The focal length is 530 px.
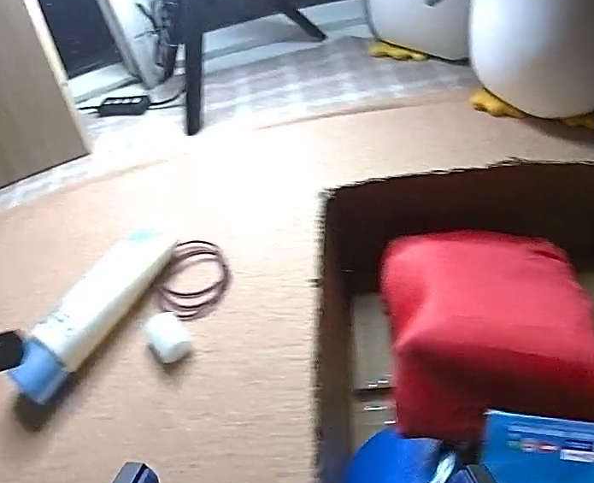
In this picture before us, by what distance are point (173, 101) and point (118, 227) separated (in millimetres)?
189

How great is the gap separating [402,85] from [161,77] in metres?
0.268

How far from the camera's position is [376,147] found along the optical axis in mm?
395

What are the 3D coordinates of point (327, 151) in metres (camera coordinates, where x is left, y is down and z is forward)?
(-0.023, -0.070, 0.404)

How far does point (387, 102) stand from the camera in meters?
0.441

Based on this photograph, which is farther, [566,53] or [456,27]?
[456,27]

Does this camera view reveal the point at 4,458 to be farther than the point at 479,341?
Yes

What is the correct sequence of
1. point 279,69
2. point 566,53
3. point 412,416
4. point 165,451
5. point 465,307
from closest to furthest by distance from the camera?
1. point 412,416
2. point 465,307
3. point 165,451
4. point 566,53
5. point 279,69

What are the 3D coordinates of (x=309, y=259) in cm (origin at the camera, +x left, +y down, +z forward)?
(-0.8, 1.1, 33.0)

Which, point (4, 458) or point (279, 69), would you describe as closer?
point (4, 458)

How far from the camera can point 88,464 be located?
262 mm

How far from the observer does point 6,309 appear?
36.9 cm

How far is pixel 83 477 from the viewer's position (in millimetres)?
258

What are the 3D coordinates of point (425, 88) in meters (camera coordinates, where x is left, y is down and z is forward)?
(-0.112, -0.139, 0.449)

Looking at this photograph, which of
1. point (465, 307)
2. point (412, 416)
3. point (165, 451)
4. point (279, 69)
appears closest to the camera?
point (412, 416)

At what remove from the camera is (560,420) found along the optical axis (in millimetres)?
170

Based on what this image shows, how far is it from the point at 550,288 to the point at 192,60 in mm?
360

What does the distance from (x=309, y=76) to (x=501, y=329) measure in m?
0.368

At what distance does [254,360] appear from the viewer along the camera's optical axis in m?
0.288

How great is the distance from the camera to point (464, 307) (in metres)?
0.213

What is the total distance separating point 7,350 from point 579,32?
0.401 metres

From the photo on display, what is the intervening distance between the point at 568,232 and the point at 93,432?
11.79 inches

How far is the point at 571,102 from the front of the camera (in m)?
0.355
